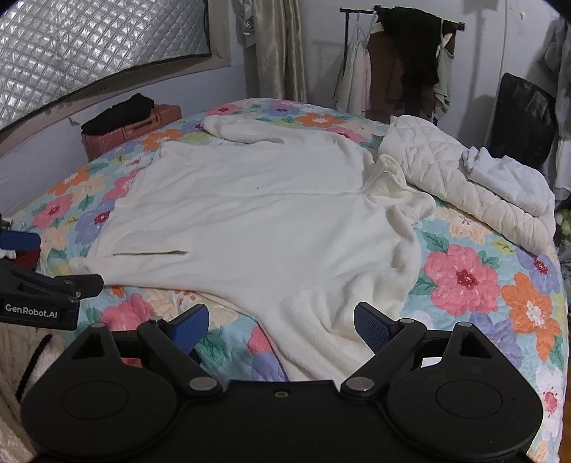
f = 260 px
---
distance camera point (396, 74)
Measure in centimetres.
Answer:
Around 98.1 centimetres
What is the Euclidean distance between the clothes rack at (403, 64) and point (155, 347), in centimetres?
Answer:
Around 138.4 centimetres
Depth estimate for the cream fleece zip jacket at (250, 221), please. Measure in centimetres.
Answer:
Around 47.6 centimetres
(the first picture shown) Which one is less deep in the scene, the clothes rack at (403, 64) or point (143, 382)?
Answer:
Point (143, 382)
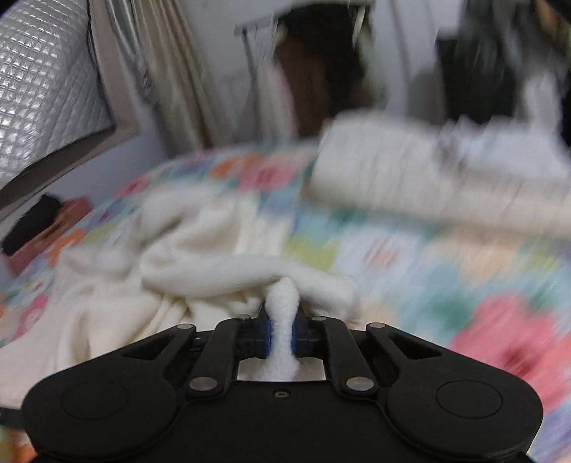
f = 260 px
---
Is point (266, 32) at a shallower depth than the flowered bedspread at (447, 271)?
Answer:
No
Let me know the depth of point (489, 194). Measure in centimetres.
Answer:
Around 30.3 centimetres
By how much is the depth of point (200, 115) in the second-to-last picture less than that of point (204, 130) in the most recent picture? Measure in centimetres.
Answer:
34.8 centimetres
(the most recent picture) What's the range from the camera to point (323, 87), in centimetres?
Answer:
Around 94.9 centimetres
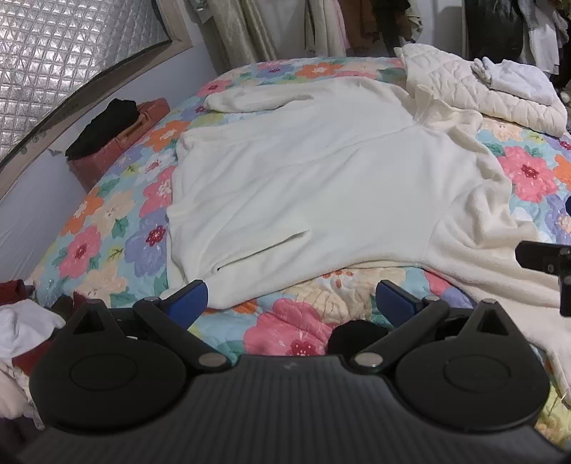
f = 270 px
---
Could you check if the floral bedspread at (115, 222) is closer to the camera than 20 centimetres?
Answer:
No
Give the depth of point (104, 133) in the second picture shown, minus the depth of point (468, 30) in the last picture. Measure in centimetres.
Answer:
29.5 centimetres
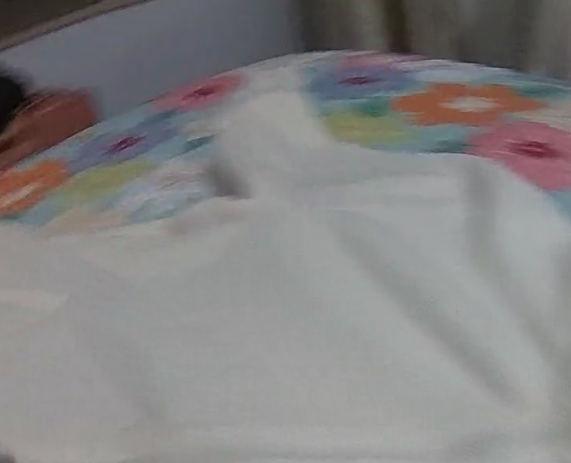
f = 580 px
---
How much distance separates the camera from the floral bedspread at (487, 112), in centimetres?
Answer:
Around 68.2 centimetres
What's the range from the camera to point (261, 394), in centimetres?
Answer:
Around 29.4 centimetres
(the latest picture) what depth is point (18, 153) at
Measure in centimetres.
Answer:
Around 93.7 centimetres
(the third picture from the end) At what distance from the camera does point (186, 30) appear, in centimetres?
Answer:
Around 112.5 centimetres
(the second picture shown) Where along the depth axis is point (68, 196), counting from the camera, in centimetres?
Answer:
Around 99.2 centimetres
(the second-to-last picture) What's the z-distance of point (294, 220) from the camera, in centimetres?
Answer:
Around 40.5 centimetres
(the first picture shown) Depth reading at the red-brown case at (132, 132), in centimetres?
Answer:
Around 92.6 centimetres
